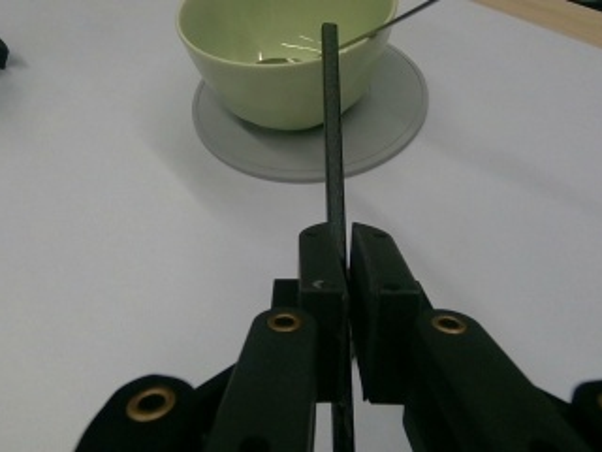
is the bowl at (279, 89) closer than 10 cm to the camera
nope
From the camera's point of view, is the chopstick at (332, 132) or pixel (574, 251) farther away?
Between the chopstick at (332, 132) and pixel (574, 251), the one that lies farther from the camera is pixel (574, 251).
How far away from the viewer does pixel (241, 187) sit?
The range from the camera to pixel (241, 187) is 24.3 cm.
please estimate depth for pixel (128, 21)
The camera is separated from pixel (128, 21) by 36.4 cm.
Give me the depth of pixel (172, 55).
The photo places pixel (172, 55) at a depth of 32.9 cm.
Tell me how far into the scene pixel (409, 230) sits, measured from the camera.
The photo places pixel (409, 230) at a depth of 21.8 cm.
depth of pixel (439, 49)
From where the picture was taken, pixel (439, 49) is about 31.1 cm away.
